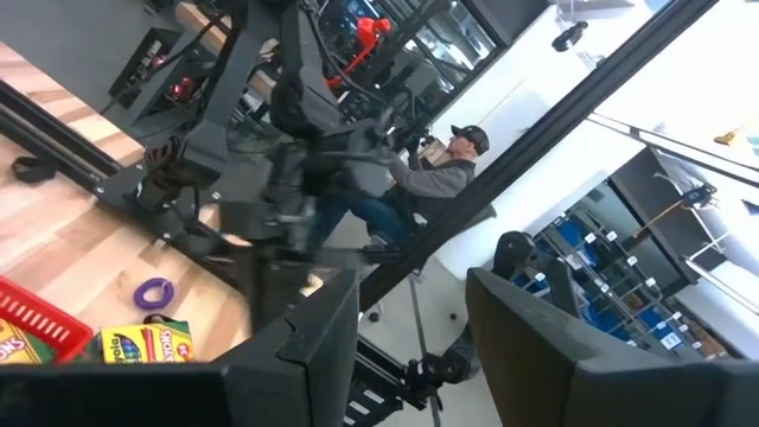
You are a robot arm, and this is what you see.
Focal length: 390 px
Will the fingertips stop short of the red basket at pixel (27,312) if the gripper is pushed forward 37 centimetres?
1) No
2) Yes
1
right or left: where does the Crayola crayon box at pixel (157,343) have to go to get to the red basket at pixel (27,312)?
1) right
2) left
2
